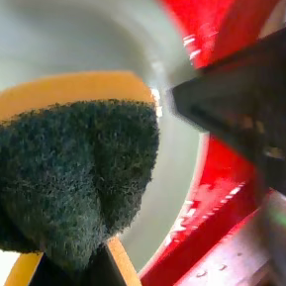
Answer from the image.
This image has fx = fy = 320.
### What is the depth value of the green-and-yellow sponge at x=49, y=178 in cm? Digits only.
7.1

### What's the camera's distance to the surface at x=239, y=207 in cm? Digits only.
26.4

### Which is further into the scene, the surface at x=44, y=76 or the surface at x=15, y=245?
surface at x=44, y=76

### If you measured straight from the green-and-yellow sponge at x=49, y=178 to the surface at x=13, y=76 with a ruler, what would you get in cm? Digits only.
8.2

